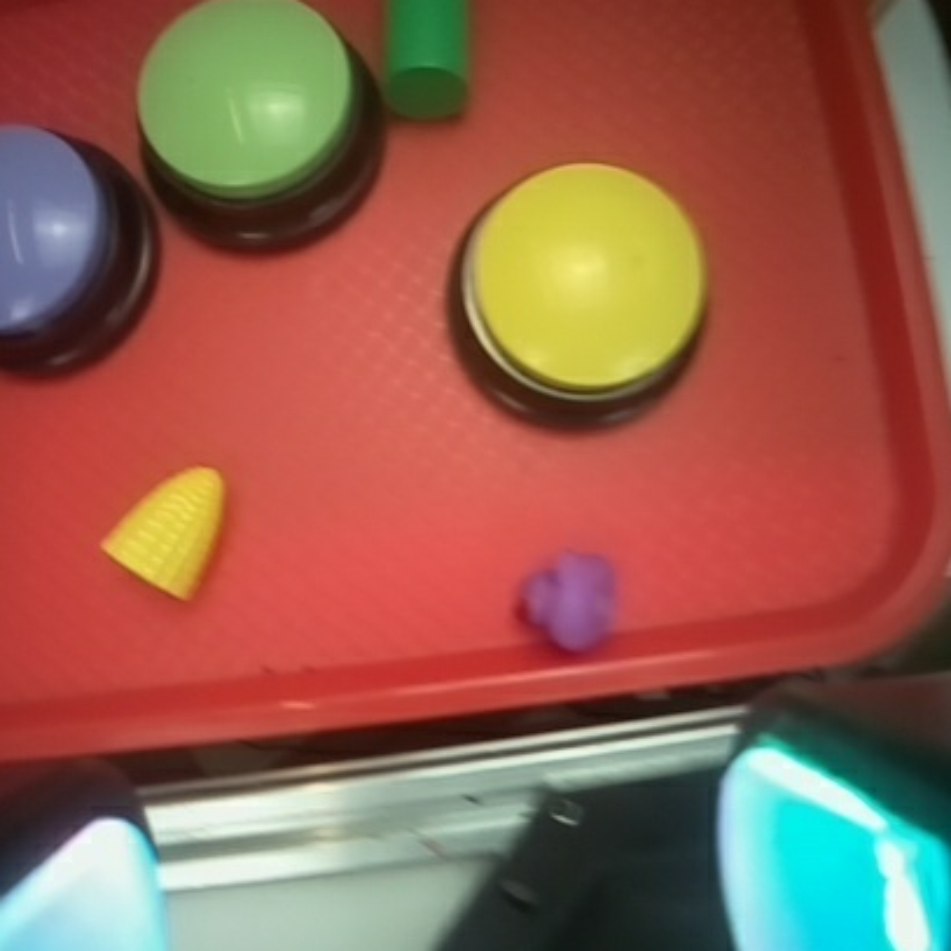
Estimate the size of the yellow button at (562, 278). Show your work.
True size ~ 7.2 cm
Opposite edges: (466, 278), (704, 278)
Apparent size = 704 - 466 = 238 px
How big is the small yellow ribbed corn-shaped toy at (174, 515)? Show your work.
True size ~ 4.0 cm
Opposite edges: (143, 578), (199, 467)
Apparent size = sqrt((199 - 143)**2 + (578 - 467)**2) = 124 px
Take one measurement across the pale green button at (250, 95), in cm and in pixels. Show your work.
True size ~ 6.9 cm
Opposite edges: (139, 95), (353, 95)
Apparent size = 353 - 139 = 214 px
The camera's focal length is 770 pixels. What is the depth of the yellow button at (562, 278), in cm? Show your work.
Distance from the camera = focal length * true size / apparent size = 770 * 7.2 / 238 = 23.3 cm
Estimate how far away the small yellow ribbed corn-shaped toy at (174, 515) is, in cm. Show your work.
Distance from the camera = focal length * true size / apparent size = 770 * 4.0 / 124 = 24.8 cm
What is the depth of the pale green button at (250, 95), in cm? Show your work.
Distance from the camera = focal length * true size / apparent size = 770 * 6.9 / 214 = 24.8 cm
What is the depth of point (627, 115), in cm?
27.0
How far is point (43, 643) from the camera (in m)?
0.261
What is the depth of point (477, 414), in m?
0.264
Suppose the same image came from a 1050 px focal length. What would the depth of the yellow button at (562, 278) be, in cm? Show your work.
Distance from the camera = focal length * true size / apparent size = 1050 * 7.2 / 238 = 31.8 cm
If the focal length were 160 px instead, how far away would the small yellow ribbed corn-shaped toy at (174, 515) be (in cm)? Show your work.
Distance from the camera = focal length * true size / apparent size = 160 * 4.0 / 124 = 5.2 cm
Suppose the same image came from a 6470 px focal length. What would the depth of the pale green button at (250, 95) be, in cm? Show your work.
Distance from the camera = focal length * true size / apparent size = 6470 * 6.9 / 214 = 208.6 cm
